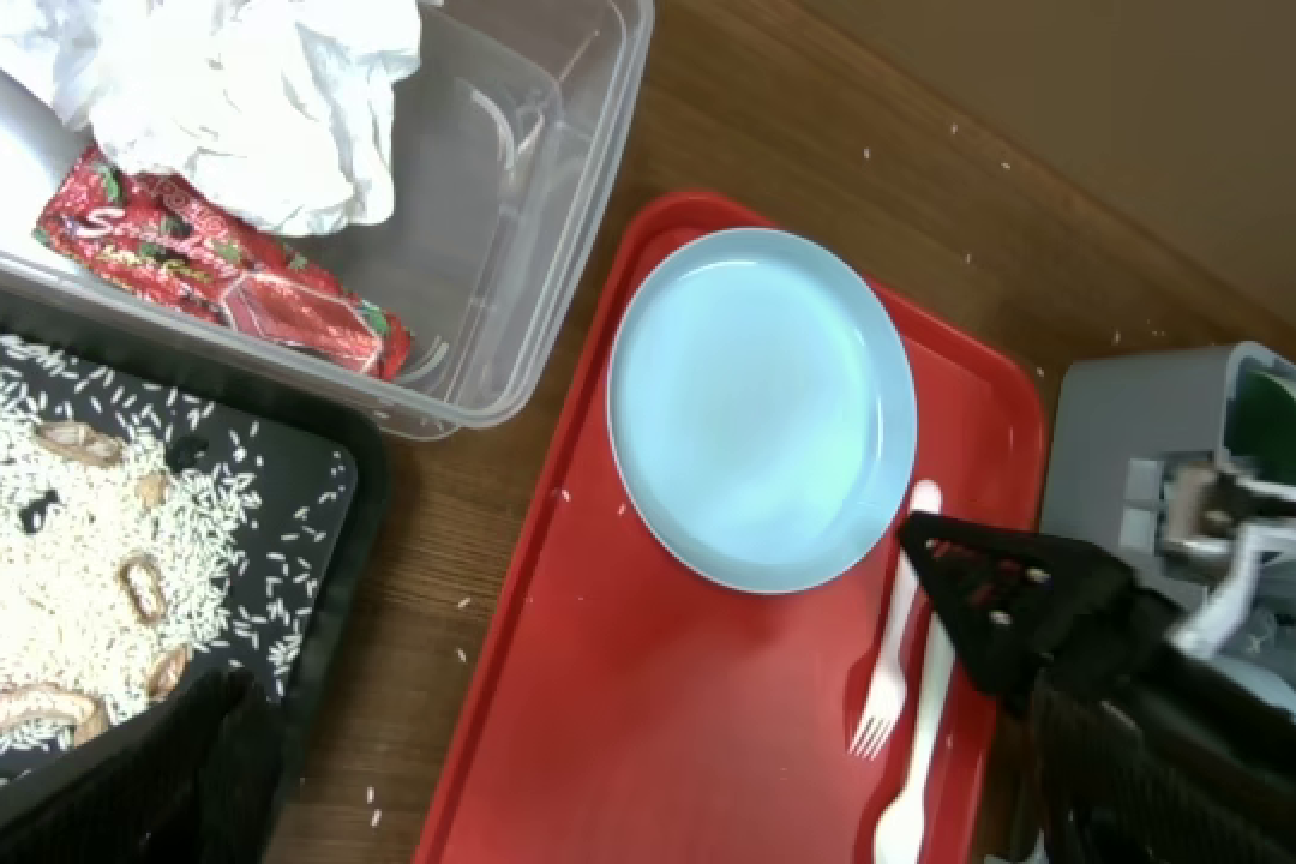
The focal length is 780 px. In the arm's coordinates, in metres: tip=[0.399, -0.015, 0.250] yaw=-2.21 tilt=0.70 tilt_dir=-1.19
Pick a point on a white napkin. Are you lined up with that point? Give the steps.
White napkin: at (231, 92)
Spot straight below the gripper: (400, 579)
Gap right in the picture ≈ -0.074 m
Gap up in the picture ≈ 0.178 m
Picture right, in the arm's axes = (cos(yaw), sin(yaw)) = (cos(-2.21), sin(-2.21)) = (-0.597, -0.803)
Picture up, in the arm's axes = (-sin(yaw), cos(yaw)) = (0.803, -0.597)
Move = gap right × picture right + gap up × picture up = -0.074 × (-0.597, -0.803) + 0.178 × (0.803, -0.597) = (0.187, -0.047) m
Goal = tip + move = (0.399, -0.015) + (0.187, -0.047) = (0.586, -0.062) m
Length of the move = √(0.187² + (-0.047)²) = 0.193 m
Lined up (within 0.02 m)? 0.193 ≥ 0.02, so no
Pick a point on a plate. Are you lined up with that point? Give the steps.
Plate: at (759, 373)
Spot straight below the gripper: (400, 579)
Gap right in the picture ≈ 0.175 m
Gap up in the picture ≈ 0.105 m
Picture right, in the arm's axes = (cos(yaw), sin(yaw)) = (cos(-2.21), sin(-2.21)) = (-0.597, -0.803)
Picture up, in the arm's axes = (-sin(yaw), cos(yaw)) = (0.803, -0.597)
Move = gap right × picture right + gap up × picture up = 0.175 × (-0.597, -0.803) + 0.105 × (0.803, -0.597) = (-0.020, -0.203) m
Goal = tip + move = (0.399, -0.015) + (-0.020, -0.203) = (0.379, -0.218) m
Length of the move = √((-0.020)² + (-0.203)²) = 0.204 m
Lined up (within 0.02 m)? 0.204 ≥ 0.02, so no
